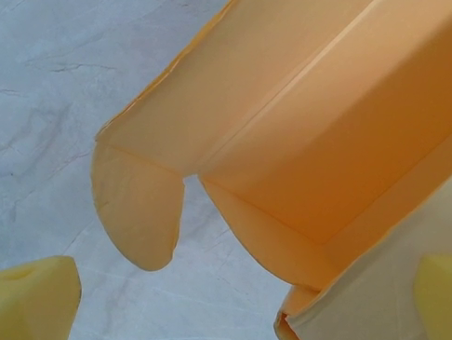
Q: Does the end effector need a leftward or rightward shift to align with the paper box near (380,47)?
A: right
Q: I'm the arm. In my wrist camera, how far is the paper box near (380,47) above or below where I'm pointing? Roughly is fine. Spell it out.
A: up four centimetres
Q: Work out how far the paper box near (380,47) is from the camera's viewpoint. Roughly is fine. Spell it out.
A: fourteen centimetres
